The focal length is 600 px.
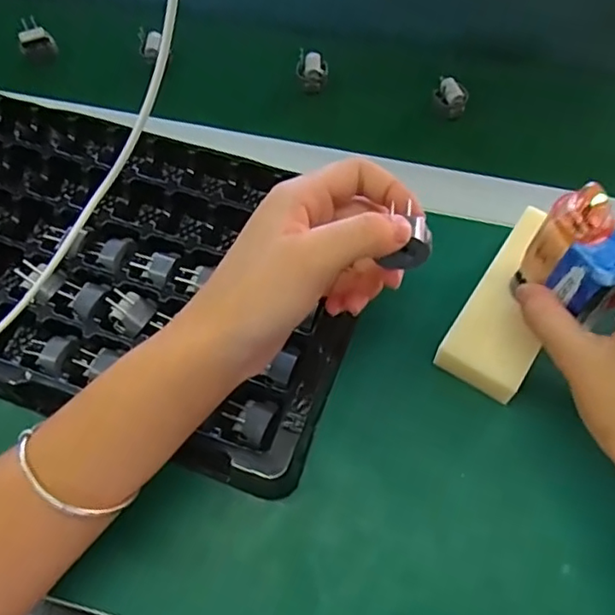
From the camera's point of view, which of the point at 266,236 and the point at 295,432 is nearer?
the point at 266,236

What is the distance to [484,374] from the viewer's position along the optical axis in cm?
34.8

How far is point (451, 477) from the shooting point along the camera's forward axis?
34.0 cm

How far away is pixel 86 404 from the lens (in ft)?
0.923

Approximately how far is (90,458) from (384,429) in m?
0.165

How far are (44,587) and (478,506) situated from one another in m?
0.230

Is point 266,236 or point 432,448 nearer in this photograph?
point 266,236

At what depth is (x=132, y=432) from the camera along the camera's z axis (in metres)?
0.278

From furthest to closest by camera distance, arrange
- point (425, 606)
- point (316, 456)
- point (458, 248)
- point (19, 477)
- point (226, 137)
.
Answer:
point (226, 137) → point (458, 248) → point (316, 456) → point (425, 606) → point (19, 477)

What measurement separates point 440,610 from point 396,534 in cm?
4.2

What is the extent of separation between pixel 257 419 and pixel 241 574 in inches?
3.28

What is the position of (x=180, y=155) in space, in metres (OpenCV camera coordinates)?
(-0.090, -0.108, 0.424)

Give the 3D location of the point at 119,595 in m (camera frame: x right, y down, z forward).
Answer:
(-0.099, 0.151, 0.312)

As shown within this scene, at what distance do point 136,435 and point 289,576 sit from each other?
11.9 centimetres

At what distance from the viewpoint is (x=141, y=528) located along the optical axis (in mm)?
328

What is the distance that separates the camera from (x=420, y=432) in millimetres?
352

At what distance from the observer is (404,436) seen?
0.351m

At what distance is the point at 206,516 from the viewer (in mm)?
336

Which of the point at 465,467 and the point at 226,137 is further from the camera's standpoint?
the point at 226,137

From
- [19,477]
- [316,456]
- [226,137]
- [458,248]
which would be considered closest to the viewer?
[19,477]

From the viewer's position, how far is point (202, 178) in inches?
17.18

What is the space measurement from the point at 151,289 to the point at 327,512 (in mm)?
174

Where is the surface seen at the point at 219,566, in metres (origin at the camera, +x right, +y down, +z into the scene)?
(-0.048, 0.142, 0.326)
